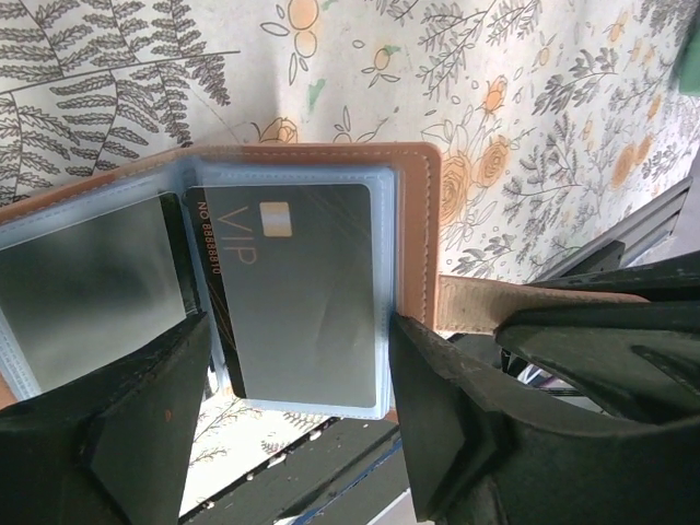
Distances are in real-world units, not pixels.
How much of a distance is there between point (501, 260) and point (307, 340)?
0.217 meters

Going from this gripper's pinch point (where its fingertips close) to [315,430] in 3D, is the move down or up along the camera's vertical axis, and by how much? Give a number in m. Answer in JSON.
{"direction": "down", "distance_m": 0.070}

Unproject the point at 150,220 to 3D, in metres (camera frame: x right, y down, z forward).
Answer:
(-0.058, -0.012, 0.132)

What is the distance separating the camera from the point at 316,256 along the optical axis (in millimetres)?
141

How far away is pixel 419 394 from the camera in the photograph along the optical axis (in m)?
0.109

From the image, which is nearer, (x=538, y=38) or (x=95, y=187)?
(x=95, y=187)

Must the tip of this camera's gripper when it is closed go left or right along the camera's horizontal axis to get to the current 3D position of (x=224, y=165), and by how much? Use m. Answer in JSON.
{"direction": "left", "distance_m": 0.021}

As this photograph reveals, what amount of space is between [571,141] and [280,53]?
0.254m

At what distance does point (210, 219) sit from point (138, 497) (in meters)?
0.081

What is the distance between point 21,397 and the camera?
0.398 feet

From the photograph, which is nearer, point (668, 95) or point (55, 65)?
point (55, 65)

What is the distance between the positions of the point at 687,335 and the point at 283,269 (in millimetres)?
107

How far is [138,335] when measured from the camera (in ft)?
0.463

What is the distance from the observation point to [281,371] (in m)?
0.162

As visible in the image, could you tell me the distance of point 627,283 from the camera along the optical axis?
0.443ft

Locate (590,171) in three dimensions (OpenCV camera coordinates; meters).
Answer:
(0.186, -0.071, 0.382)

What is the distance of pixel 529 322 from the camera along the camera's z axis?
0.452ft

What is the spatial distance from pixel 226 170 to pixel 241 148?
10 millimetres

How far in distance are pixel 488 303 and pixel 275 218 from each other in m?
0.068

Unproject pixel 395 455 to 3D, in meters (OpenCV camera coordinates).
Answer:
(0.030, 0.133, 0.324)

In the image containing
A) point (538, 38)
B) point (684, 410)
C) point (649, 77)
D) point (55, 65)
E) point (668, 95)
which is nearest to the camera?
point (55, 65)

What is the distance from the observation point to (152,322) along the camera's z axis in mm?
144

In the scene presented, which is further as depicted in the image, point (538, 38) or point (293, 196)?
point (538, 38)

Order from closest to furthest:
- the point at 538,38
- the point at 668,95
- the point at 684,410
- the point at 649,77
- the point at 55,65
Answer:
the point at 55,65 → the point at 684,410 → the point at 538,38 → the point at 649,77 → the point at 668,95

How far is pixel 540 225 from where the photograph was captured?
0.357 m

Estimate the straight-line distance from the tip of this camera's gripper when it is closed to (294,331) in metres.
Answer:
0.006

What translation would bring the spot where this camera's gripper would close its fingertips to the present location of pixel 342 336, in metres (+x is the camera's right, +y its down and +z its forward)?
(0.013, 0.003, 0.003)
